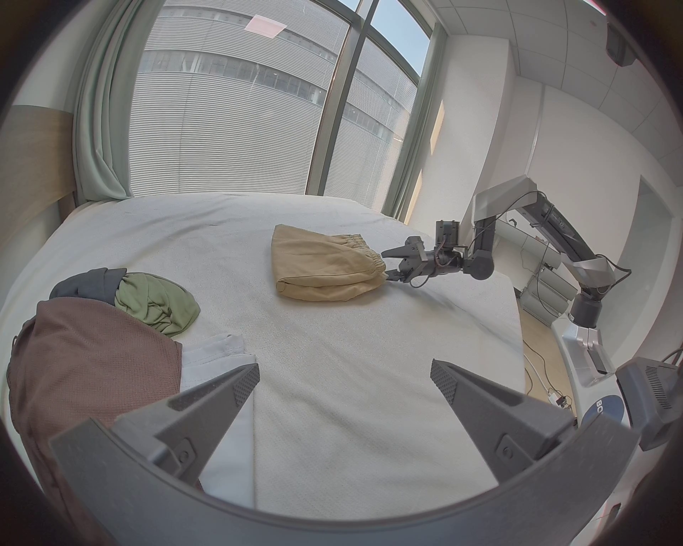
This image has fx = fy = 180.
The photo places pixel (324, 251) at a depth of 383 mm.
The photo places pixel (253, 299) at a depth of 286 mm.
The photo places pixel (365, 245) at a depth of 456 mm.
